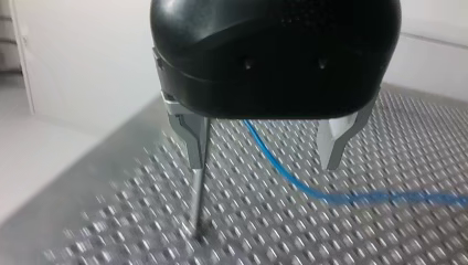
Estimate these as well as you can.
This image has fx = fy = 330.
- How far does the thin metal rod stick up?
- 5.9 centimeters
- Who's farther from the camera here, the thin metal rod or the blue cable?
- The blue cable
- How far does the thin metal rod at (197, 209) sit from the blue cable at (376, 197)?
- 19.5 centimeters
